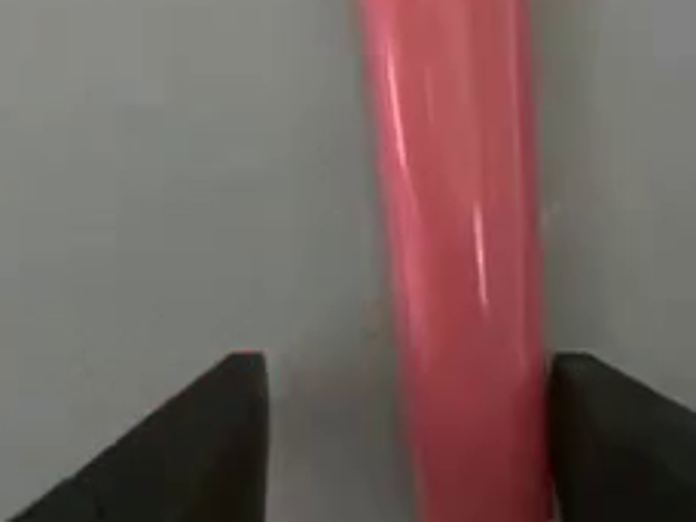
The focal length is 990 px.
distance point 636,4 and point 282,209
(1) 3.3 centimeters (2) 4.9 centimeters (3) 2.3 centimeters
2

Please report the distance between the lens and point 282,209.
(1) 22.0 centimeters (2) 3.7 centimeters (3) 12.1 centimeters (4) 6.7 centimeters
3

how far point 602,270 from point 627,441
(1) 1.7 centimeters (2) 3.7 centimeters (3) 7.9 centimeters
2

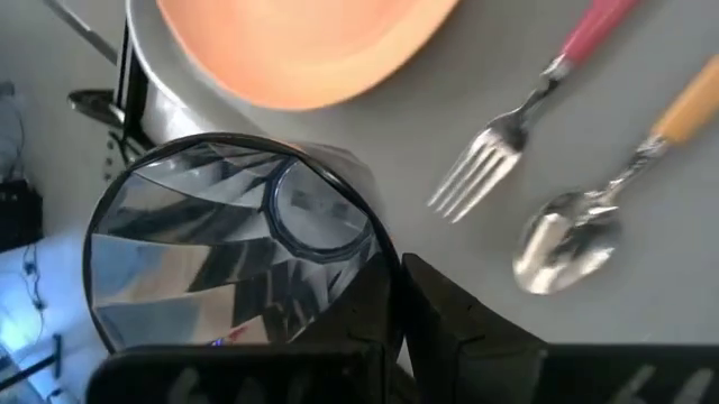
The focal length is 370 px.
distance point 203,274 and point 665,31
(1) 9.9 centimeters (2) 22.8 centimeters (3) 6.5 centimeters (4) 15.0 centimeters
2

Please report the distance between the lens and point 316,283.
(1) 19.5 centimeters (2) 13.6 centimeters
2

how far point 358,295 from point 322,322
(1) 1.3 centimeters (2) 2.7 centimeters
1

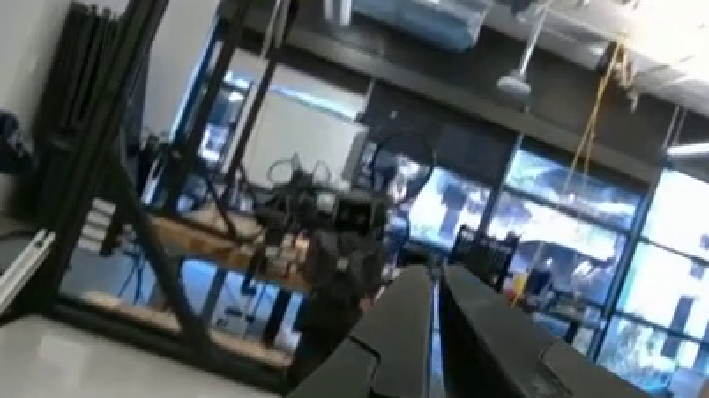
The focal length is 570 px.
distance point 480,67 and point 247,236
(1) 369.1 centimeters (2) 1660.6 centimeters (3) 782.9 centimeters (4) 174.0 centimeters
1

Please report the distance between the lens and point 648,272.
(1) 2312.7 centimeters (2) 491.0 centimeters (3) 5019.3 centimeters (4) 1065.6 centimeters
2

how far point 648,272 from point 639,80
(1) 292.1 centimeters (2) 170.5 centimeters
2

